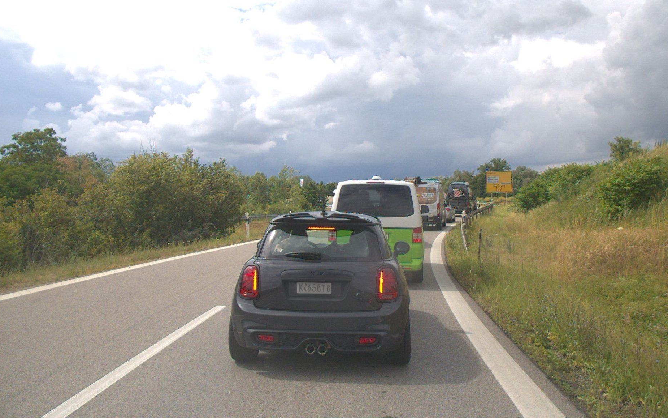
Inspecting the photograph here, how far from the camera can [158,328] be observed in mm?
7219

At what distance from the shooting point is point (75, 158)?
65151 mm

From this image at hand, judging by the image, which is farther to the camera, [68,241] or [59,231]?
[59,231]

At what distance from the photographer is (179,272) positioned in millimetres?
13004

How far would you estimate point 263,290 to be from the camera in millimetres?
5193

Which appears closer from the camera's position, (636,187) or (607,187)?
(636,187)

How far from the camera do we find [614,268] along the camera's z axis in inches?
488

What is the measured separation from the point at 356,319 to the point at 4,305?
6.31 meters

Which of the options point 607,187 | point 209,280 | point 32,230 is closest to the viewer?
point 209,280

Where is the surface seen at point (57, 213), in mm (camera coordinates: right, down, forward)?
(-10849, 165, 23094)

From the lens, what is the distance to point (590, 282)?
11.9 metres

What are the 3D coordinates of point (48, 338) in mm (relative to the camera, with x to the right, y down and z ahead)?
(-3214, 1388, 6640)

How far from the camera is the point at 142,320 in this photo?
769cm

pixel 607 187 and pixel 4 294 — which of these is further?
pixel 607 187

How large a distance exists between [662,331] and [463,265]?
5.23 metres

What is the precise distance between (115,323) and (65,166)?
6536 cm

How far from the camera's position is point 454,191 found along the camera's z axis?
163 ft

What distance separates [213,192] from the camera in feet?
110

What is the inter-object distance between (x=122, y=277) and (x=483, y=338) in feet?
26.3

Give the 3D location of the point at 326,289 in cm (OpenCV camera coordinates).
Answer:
(-6, 71, 537)

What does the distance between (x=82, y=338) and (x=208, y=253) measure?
11086 mm

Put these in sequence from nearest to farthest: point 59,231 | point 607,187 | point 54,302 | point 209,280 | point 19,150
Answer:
1. point 54,302
2. point 209,280
3. point 59,231
4. point 607,187
5. point 19,150

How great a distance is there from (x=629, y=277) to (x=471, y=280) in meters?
2.95
